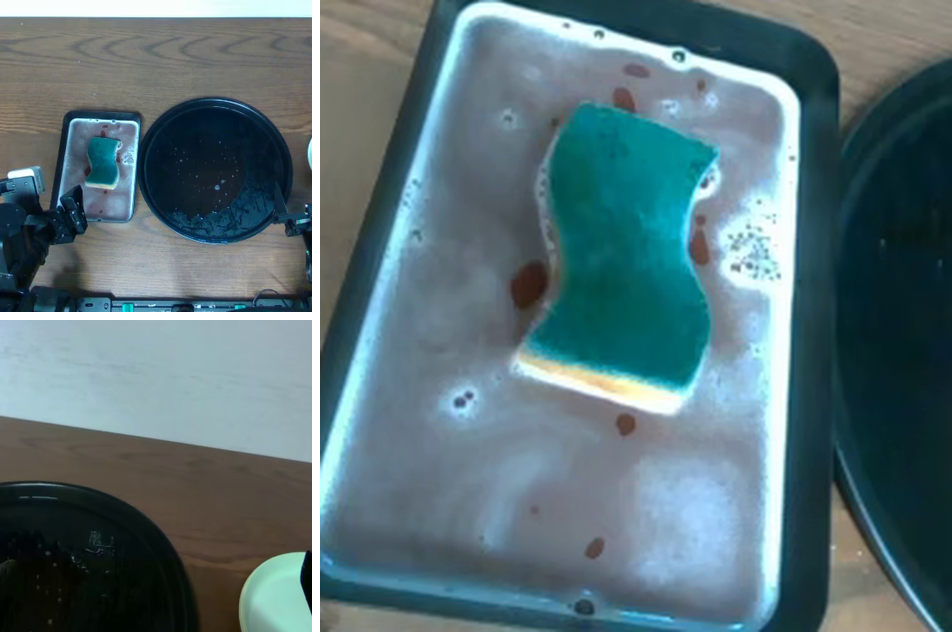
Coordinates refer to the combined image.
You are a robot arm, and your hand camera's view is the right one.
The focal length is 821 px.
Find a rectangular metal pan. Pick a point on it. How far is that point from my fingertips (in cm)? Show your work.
Where the fingertips would meet: pixel (637, 499), depth ≈ 9.5 cm
Rectangular metal pan: pixel (376, 386), depth ≈ 30.2 cm
Forward = object depth − fingertip depth = 30.2 − 9.5 = 20.7 cm
Right of the fingertips ≈ -9.9 cm
Down from the fingertips ≈ 3.2 cm
Straight-line distance = √(forward² + right² + down²) = √(20.7² + (-9.9)² + 3.2²) = 23.2 cm
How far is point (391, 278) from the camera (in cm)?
32.1
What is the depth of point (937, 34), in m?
0.481
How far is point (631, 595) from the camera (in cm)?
29.3
